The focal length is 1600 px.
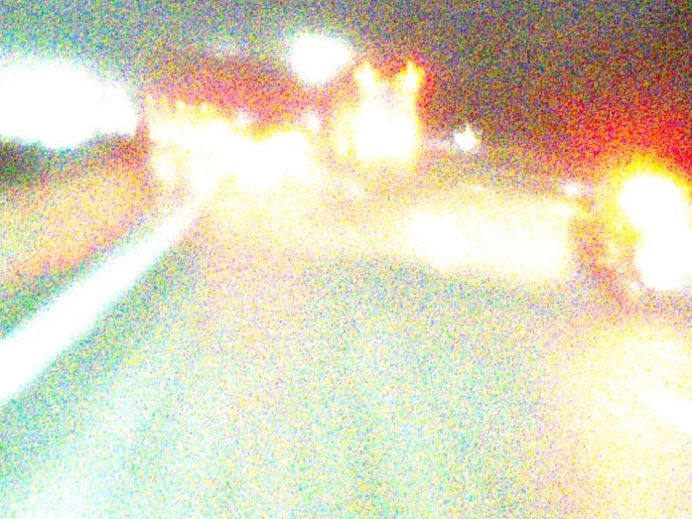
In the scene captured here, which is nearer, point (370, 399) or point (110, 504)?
point (110, 504)

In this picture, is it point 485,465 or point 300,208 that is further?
point 300,208

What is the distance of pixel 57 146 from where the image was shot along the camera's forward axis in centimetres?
3039

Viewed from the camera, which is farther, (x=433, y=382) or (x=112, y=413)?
(x=433, y=382)

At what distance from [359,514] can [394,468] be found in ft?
2.69

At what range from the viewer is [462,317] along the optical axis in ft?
42.5

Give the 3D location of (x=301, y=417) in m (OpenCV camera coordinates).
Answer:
(-0.23, 0.78, 8.46)

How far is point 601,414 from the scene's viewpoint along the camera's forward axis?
875 cm

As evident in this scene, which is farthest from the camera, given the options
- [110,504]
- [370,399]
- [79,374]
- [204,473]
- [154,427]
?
[79,374]

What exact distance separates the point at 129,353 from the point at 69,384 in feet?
5.46

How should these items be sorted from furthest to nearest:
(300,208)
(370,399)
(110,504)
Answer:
1. (300,208)
2. (370,399)
3. (110,504)

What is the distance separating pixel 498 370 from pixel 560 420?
5.11ft

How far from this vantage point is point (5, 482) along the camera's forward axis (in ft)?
22.7

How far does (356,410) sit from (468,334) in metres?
3.60

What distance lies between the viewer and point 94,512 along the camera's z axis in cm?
642

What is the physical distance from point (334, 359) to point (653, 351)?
2376mm

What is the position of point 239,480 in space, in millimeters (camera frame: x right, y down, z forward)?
(-460, 907, 7037)

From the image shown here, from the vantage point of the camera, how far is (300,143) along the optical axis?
117ft

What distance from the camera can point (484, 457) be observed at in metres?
7.62

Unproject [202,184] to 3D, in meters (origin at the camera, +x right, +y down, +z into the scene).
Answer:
(-3.18, -1.60, 35.35)

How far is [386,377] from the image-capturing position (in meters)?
10.1

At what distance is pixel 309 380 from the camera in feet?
32.5

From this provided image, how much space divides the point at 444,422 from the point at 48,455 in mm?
2063
